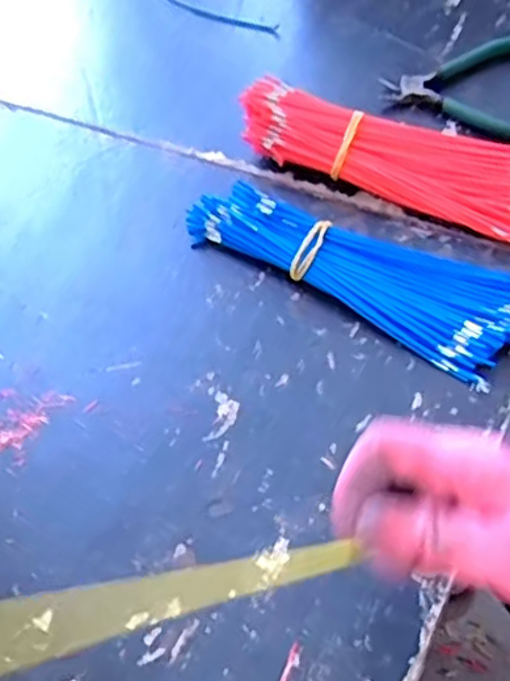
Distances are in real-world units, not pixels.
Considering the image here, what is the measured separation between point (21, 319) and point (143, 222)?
0.373 ft

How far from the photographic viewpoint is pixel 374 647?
1.242 feet

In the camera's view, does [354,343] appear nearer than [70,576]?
No

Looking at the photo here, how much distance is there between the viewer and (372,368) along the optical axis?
19.03 inches

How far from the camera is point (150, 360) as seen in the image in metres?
0.503

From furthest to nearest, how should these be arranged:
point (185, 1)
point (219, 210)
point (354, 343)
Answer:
point (185, 1), point (219, 210), point (354, 343)

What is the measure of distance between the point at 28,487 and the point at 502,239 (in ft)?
1.165

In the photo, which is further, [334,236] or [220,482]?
[334,236]

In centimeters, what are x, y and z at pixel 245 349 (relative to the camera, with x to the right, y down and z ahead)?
(-0.5, 0.7, 50.2)

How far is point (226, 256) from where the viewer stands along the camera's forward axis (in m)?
0.548

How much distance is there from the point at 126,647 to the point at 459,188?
1.221 ft

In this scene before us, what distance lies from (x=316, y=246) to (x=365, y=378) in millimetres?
102

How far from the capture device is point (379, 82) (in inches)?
25.68

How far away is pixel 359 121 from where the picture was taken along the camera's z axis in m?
0.567

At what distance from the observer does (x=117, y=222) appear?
57.7 centimetres

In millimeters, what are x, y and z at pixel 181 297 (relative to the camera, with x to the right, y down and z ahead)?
(-50, -29, 530)

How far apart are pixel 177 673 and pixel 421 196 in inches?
14.01

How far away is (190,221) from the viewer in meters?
0.556

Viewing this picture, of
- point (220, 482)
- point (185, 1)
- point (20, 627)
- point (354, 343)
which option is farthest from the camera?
point (185, 1)

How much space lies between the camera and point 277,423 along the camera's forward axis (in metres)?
0.467

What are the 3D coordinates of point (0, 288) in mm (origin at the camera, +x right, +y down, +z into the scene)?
(-178, -36, 551)

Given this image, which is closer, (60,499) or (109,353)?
(60,499)

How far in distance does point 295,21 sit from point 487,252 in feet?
1.029
